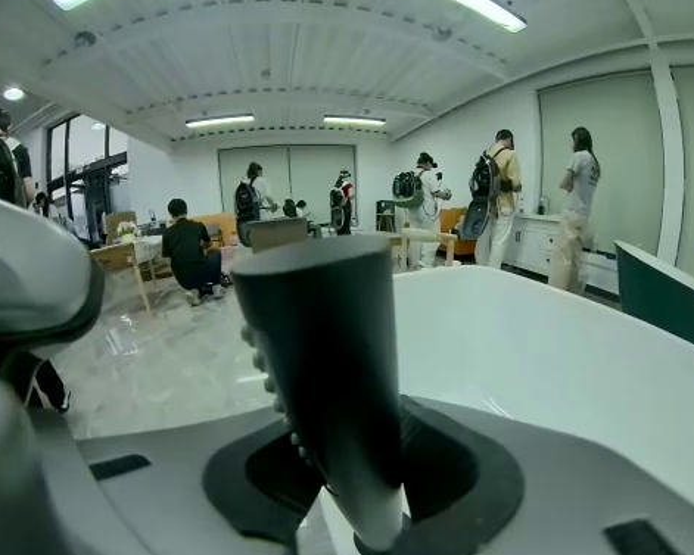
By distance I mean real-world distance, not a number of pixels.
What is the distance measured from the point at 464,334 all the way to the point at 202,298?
2537 millimetres

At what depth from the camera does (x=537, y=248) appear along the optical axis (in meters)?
1.992

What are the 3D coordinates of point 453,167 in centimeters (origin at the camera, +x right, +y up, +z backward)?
(194.6, 208.6, -364.6)

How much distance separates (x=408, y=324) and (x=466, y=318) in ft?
0.770

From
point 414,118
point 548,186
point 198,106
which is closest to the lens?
point 548,186

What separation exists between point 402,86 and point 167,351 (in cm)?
461.2

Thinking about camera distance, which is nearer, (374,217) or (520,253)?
(520,253)

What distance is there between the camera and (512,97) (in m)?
2.194

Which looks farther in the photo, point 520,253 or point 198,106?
point 198,106

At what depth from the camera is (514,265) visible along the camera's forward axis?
7.629 ft

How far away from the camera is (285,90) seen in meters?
3.050

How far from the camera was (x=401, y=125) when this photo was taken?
183.48 inches

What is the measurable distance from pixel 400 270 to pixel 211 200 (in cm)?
459.0

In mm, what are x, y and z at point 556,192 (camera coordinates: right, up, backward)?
(2620, 1117, -2038)

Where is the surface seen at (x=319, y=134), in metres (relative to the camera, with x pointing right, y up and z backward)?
(-0.718, 3.452, -4.876)

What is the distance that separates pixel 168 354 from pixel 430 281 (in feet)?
5.506

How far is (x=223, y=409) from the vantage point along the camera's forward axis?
2.834ft

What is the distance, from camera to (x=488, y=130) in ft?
9.000

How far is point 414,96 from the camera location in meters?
3.302

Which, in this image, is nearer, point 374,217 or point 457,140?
point 457,140

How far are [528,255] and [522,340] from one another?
225.4 centimetres

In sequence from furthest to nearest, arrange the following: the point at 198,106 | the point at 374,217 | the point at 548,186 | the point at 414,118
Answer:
1. the point at 374,217
2. the point at 414,118
3. the point at 198,106
4. the point at 548,186

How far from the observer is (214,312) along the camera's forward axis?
74.34 inches
